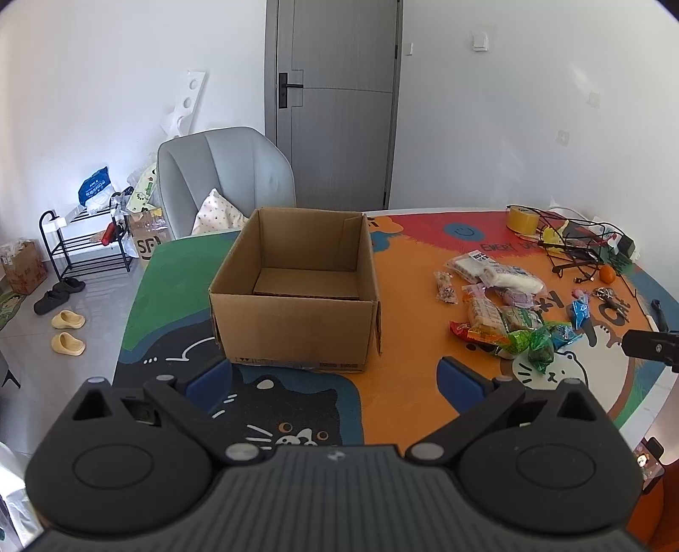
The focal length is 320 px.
- farther from viewpoint point (262, 428) vs point (240, 28): Point (240, 28).
- point (517, 68) / the mat @ (403, 297) distance: 4 ft.
